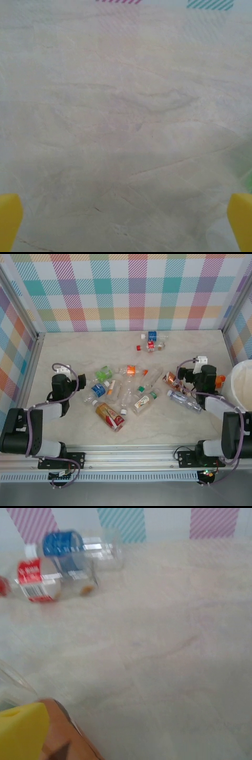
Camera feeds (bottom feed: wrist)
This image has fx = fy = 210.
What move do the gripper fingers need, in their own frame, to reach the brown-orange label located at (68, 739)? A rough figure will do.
left 6cm / down 5cm / forward 3cm
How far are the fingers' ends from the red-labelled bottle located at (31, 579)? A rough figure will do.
26cm
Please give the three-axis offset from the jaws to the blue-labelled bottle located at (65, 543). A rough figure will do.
left 13cm / up 6cm / forward 27cm
